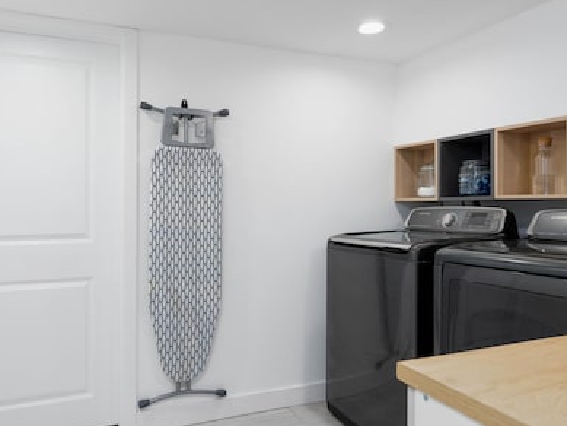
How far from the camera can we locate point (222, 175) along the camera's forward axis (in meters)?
2.50

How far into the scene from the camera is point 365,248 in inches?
91.4

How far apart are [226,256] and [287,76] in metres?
1.12

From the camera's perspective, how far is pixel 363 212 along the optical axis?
295 cm

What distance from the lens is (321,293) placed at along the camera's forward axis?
9.23 feet

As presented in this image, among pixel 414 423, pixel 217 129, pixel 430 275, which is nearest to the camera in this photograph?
pixel 414 423

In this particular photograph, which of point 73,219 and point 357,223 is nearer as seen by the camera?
point 73,219

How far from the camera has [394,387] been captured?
2109mm

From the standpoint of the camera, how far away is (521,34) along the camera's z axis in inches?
90.3

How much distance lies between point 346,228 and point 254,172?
704 mm

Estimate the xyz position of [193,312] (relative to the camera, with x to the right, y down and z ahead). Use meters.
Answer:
(-0.50, 0.54, 2.43)

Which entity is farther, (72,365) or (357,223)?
(357,223)

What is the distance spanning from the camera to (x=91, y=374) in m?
2.29

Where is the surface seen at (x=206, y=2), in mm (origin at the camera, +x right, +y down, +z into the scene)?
(-359, -968, 2026)

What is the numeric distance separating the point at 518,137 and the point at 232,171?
1486mm

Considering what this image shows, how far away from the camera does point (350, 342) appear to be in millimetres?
2403

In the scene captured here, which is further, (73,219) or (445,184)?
(445,184)

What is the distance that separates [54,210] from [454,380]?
6.76 ft

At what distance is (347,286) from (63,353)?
1.52 m

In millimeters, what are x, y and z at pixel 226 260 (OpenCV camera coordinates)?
(-330, 268, 2543)

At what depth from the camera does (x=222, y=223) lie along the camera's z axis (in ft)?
8.24

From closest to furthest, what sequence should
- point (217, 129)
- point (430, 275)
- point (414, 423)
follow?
1. point (414, 423)
2. point (430, 275)
3. point (217, 129)

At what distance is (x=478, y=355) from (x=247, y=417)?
80.4 inches
